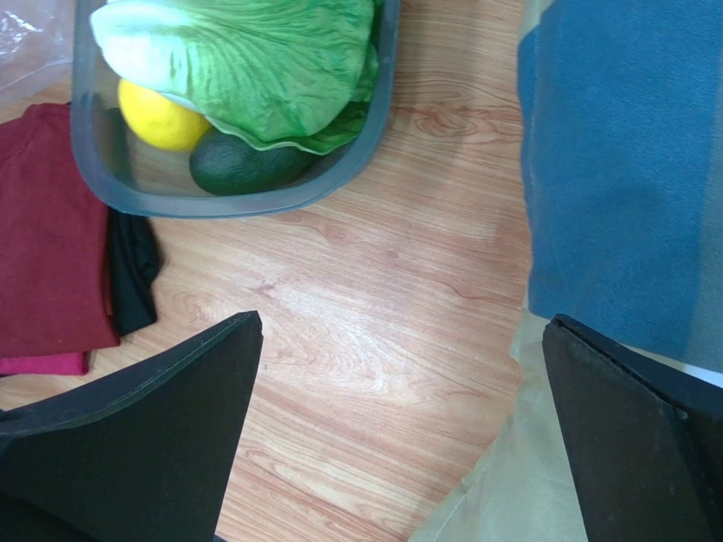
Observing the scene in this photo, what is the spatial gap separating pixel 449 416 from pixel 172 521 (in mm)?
260

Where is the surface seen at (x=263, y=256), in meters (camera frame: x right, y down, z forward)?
(-0.077, -0.012, 0.398)

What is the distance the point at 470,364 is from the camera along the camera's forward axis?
330 mm

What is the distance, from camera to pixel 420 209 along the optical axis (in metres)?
0.349

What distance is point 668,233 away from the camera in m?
0.163

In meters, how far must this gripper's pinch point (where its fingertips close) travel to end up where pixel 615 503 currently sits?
0.074

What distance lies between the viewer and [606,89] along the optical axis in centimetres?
18.6

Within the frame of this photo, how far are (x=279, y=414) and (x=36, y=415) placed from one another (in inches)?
12.51

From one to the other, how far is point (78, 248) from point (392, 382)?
291 millimetres

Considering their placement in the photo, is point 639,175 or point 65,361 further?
point 65,361

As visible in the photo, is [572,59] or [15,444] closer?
[15,444]

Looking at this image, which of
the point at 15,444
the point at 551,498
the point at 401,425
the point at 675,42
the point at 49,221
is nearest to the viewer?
the point at 15,444

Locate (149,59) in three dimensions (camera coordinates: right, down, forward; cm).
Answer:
(-12.4, -12.5, 29.4)

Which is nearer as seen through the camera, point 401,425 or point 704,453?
point 704,453

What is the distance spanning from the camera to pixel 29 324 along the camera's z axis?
43.9 cm

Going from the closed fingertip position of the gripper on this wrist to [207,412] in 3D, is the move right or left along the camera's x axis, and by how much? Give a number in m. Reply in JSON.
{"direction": "left", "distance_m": 0.047}

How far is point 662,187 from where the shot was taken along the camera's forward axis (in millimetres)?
165

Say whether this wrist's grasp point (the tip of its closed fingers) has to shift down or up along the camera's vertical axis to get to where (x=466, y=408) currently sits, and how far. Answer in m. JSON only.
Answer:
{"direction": "down", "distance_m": 0.078}

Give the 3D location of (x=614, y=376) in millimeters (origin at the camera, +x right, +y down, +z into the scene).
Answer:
(52, 22, 95)

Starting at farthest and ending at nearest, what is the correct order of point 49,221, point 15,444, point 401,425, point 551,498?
point 49,221 > point 401,425 > point 551,498 > point 15,444

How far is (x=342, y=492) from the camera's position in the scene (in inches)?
14.24

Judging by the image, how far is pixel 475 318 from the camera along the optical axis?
0.330 metres

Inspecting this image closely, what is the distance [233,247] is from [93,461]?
344mm

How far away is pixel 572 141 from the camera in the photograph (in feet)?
0.665

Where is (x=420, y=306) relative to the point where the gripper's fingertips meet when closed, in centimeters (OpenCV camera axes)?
(3.1, 0.9, 19.7)

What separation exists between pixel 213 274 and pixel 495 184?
24.1 centimetres

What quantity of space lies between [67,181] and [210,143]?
170mm
